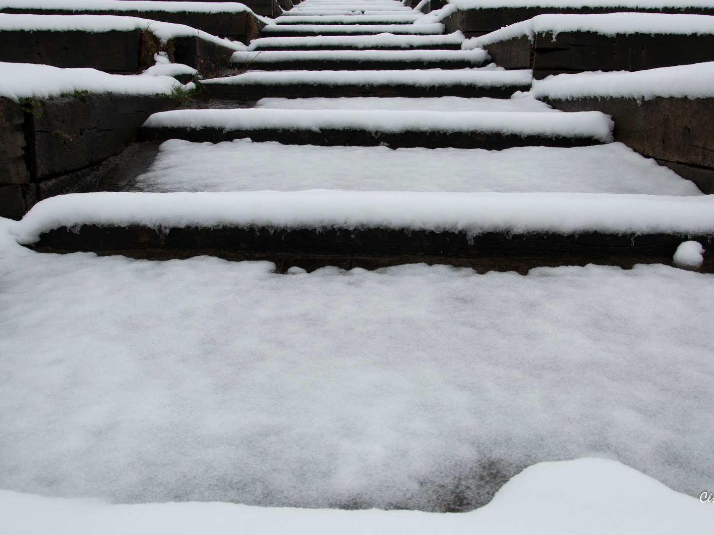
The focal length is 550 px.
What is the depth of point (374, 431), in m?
1.031
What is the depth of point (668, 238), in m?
1.548
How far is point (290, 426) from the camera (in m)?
1.042
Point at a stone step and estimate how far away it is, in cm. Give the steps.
Position in the image: (385, 128)
Opposite edges: (147, 125), (610, 132)
Size in pixels = sqrt((610 - 147)**2 + (132 - 125)**2) = 463 px
Physical size ~ 195.0 cm
Distance = focal length * physical size / size in pixels = 550 * 195.0 / 463 = 231.6 cm
